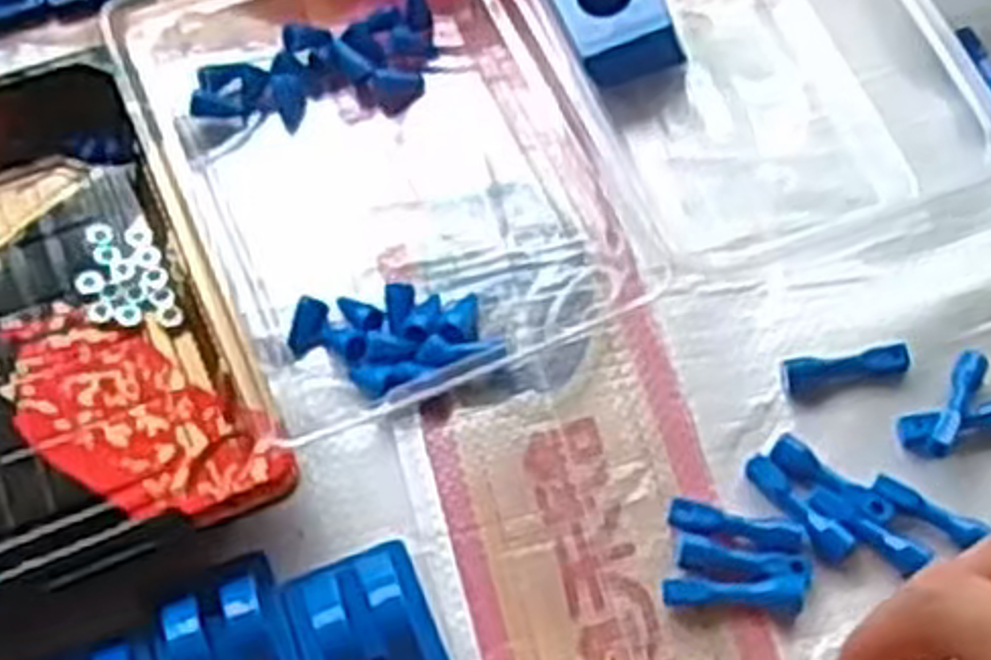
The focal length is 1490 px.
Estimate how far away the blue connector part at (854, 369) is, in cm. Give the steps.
Opposite edges: (782, 384), (911, 364)
Real size ≈ 3.8 cm
Size in pixels = √((911 − 782)² + (384 − 364)²) = 131 px
Depth = focal length × real size / size in pixels = 1490 × 3.8 / 131 = 43.2 cm
